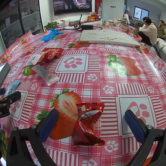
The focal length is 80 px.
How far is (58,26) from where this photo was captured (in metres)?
1.75

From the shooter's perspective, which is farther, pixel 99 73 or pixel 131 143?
pixel 99 73

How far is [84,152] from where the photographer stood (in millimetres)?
74

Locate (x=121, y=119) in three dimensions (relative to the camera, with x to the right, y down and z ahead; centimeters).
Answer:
(5.7, 5.4, 9.8)

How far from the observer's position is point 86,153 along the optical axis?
73 mm

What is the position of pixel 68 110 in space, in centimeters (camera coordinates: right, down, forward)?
(-2.3, 4.2, 11.6)

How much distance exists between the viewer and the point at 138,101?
4.34 inches

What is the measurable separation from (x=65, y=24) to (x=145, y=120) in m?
2.52

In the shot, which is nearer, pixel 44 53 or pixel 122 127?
pixel 122 127

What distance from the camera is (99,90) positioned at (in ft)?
0.44

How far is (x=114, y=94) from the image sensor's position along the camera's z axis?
126 mm

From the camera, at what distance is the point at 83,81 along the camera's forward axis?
14.9cm

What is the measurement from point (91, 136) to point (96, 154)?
0.120 ft

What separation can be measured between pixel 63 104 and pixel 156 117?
16.7cm

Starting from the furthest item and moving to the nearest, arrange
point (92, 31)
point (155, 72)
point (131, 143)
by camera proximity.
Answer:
point (92, 31) → point (155, 72) → point (131, 143)

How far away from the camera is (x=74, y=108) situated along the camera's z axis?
4.63 inches

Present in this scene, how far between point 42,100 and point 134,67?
219mm
